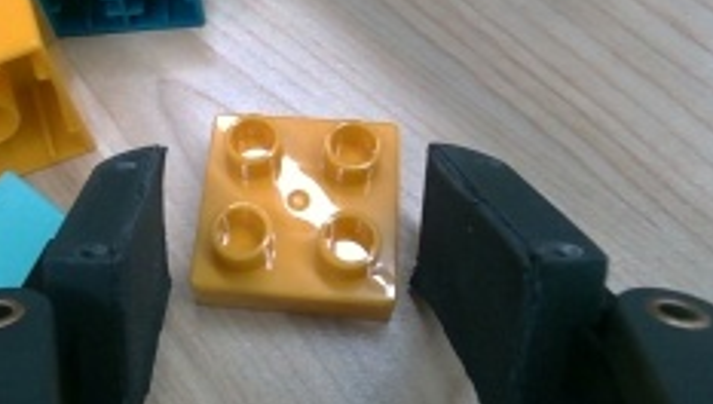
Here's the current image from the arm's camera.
Q: Distance of the flat orange four-stud brick near x=298, y=215 from the lens, in centimeters?
A: around 10.4cm
Q: Distance of the wooden table near x=665, y=81 from the lens, in centimeters?
A: around 13.4cm
Q: Distance of the point at x=237, y=160 from the lens, in centimeters?
A: around 10.3cm
